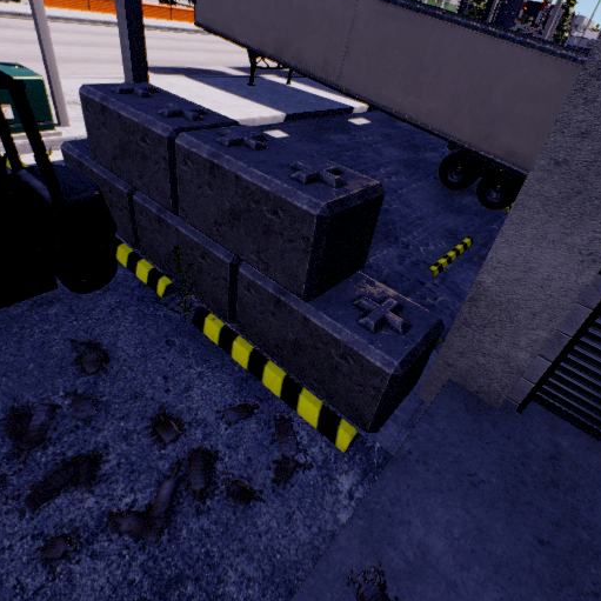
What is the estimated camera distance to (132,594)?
8.17 feet

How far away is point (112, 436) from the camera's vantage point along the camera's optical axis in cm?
324

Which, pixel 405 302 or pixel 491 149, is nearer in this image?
pixel 405 302

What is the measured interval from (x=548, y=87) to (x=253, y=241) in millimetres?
9246

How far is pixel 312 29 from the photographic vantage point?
38.9 ft

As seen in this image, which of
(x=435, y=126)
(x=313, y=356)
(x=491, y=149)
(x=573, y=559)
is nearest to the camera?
(x=573, y=559)

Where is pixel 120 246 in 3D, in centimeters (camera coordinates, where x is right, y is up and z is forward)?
(-237, 73, 507)

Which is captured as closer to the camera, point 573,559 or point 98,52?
point 573,559

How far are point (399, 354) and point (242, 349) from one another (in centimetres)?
164

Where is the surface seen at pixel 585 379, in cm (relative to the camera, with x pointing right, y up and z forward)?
(248, -68, 320)

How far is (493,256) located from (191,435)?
292cm

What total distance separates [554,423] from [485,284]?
1.55m

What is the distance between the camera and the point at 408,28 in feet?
32.7

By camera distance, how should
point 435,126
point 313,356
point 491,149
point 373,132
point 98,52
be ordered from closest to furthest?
point 313,356 → point 491,149 → point 435,126 → point 373,132 → point 98,52

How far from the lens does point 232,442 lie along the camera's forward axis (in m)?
3.33

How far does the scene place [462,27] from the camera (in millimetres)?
9116

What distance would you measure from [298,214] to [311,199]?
17 cm

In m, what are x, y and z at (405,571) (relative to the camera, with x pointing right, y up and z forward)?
(0.66, -1.68, 2.41)

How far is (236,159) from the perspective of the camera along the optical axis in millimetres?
3372

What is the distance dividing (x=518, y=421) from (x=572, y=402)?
1.71ft

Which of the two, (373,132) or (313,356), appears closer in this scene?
(313,356)

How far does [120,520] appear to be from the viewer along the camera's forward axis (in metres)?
2.79

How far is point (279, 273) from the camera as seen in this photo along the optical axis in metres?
3.50
